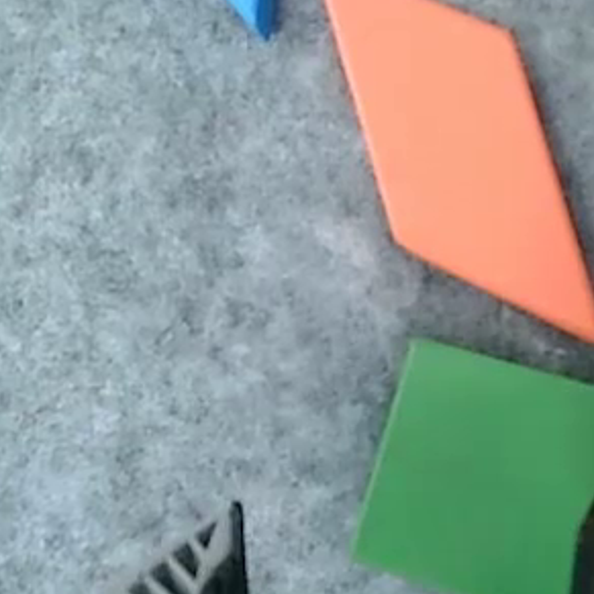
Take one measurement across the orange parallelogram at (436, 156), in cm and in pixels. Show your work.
Physical size ≈ 2.5 cm
Edge pixels: (375, 175), (541, 124)
Apparent size = √((541 - 375)² + (175 - 124)²) = 174 px
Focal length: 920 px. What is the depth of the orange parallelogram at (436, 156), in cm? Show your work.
Depth = focal length × physical size / apparent size = 920 × 2.5 / 174 = 13.2 cm
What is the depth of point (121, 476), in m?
0.161
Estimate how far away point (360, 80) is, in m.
0.142
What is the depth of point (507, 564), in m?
0.134
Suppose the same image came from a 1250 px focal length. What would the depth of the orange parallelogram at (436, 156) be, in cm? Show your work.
Depth = focal length × physical size / apparent size = 1250 × 2.5 / 174 = 18.0 cm
